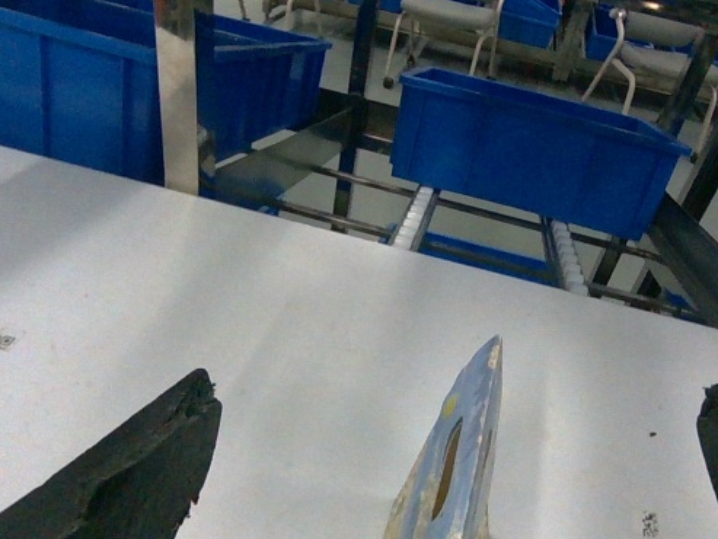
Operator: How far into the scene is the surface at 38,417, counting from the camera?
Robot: 390 millimeters
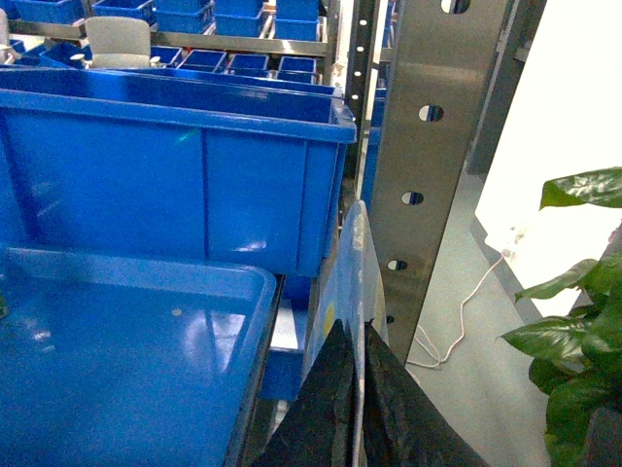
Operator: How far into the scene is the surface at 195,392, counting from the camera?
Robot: 300 millimeters
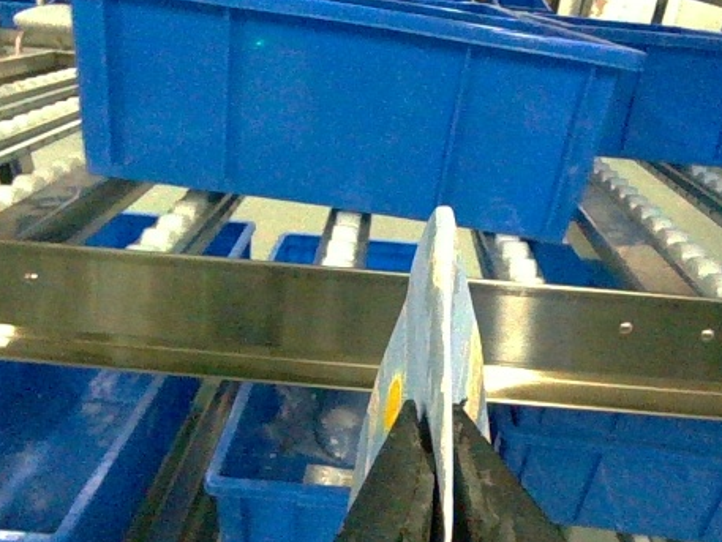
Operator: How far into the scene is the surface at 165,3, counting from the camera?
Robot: 501 millimeters
